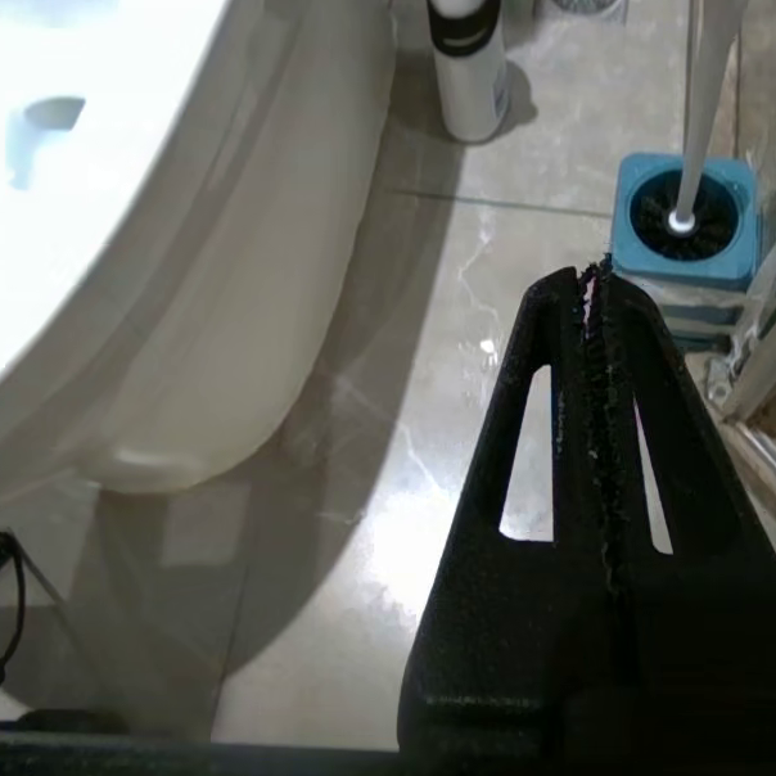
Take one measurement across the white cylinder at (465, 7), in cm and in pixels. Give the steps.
Actual size: about 5.8 cm
Endpoints: (429, 11), (499, 5)
Apparent size = sqrt((499 - 429)^2 + (11 - 5)^2) = 70 px
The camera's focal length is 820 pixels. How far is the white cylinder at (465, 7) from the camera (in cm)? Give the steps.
Depth = focal length * actual size / apparent size = 820 * 5.8 / 70 = 67.9 cm
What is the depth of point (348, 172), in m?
0.762
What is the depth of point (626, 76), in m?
0.853
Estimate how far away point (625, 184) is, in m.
0.605
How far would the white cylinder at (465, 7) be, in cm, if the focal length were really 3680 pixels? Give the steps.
Depth = focal length * actual size / apparent size = 3680 * 5.8 / 70 = 304.9 cm
